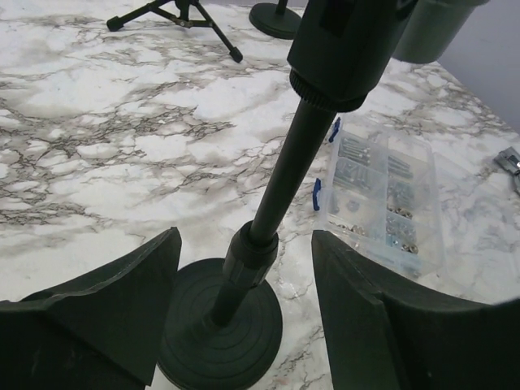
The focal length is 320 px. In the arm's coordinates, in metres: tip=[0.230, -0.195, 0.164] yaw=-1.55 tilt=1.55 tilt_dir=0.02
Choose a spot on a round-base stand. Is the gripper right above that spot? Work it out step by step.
Round-base stand: pixel (203, 355)
Where the gripper would land: (248, 238)
Gap right in the image ~ -0.001 m
Gap up in the image ~ -0.021 m
Image right, in the arm's axes = (cos(yaw), sin(yaw)) = (cos(-1.55), sin(-1.55)) = (0.021, -1.000)
Image up, in the arm's axes = (-sin(yaw), cos(yaw)) = (1.000, 0.021)
Move = gap right * image right + gap up * image up = -0.001 * (0.021, -1.000) + (-0.021) * (1.000, 0.021) = (-0.021, 0.001) m
New position = tip + move = (0.230, -0.195) + (-0.021, 0.001) = (0.209, -0.194) m
Length of the move = sqrt((-0.021)**2 + 0.001**2) = 0.021 m
Lined up (within 0.02 m)? 0.021 >= 0.02, so no
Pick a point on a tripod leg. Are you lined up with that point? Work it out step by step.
Tripod leg: pixel (236, 53)
Where the gripper would land: (248, 238)
Gap right in the image ~ -0.004 m
Gap up in the image ~ 0.409 m
Image right, in the arm's axes = (cos(yaw), sin(yaw)) = (cos(-1.55), sin(-1.55)) = (0.021, -1.000)
Image up, in the arm's axes = (-sin(yaw), cos(yaw)) = (1.000, 0.021)
Move = gap right * image right + gap up * image up = -0.004 * (0.021, -1.000) + 0.409 * (1.000, 0.021) = (0.409, 0.013) m
New position = tip + move = (0.230, -0.195) + (0.409, 0.013) = (0.639, -0.182) m
Length of the move = sqrt(0.409**2 + 0.013**2) = 0.409 m
Lined up (within 0.02 m)? 0.409 >= 0.02, so no
